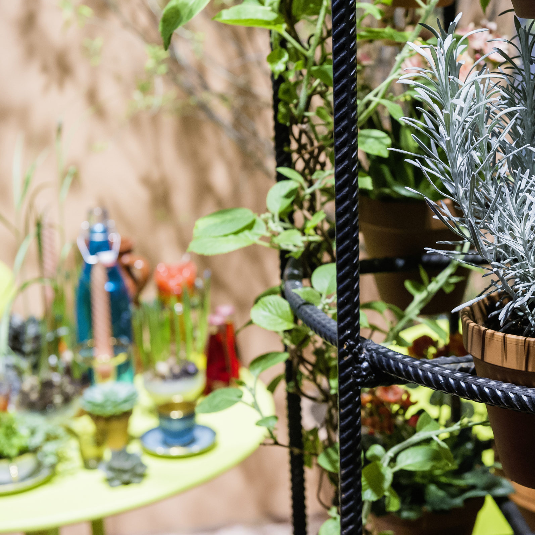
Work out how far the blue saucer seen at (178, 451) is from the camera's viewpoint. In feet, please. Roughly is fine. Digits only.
5
